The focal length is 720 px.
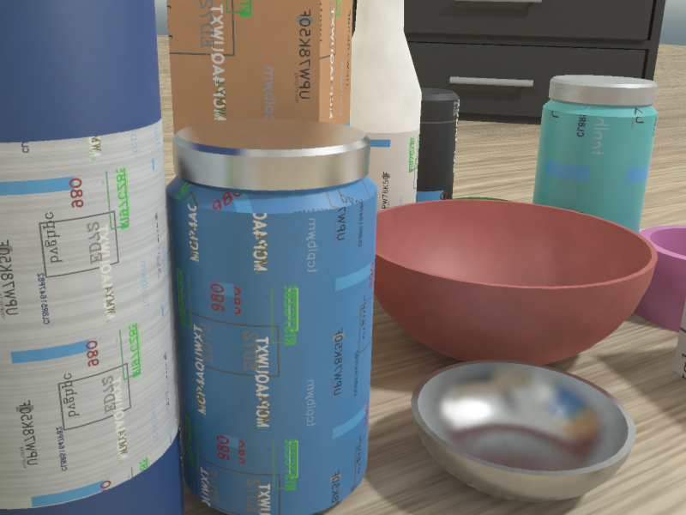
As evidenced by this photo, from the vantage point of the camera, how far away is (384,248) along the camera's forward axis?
1.543ft

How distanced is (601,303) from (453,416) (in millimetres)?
93

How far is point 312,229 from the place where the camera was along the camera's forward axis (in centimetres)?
24.2

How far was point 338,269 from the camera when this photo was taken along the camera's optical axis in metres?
0.253

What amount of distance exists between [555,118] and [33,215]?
374mm

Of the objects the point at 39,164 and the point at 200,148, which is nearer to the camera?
the point at 39,164

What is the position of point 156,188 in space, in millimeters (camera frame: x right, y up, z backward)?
(-60, 22, -233)

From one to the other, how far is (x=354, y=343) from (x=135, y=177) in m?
0.101

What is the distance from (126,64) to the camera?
20.9 centimetres

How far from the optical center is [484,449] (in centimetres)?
32.7

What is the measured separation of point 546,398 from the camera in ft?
1.142

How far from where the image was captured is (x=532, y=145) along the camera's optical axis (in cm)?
110.1

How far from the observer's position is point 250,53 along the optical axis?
0.312 m

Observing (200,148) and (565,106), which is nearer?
(200,148)

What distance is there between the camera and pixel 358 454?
291mm

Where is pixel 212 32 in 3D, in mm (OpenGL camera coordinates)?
(-56, 97, -312)

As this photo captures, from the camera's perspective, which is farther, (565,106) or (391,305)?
(565,106)

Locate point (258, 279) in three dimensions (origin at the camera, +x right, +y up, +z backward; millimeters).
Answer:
(-28, -7, -244)

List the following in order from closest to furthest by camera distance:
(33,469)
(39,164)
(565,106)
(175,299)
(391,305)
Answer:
1. (39,164)
2. (33,469)
3. (175,299)
4. (391,305)
5. (565,106)

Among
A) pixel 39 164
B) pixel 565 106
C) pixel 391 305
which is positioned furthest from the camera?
pixel 565 106

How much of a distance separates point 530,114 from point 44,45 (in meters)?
1.192

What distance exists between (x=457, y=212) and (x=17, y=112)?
0.353m

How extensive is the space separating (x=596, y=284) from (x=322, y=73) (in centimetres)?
16.5
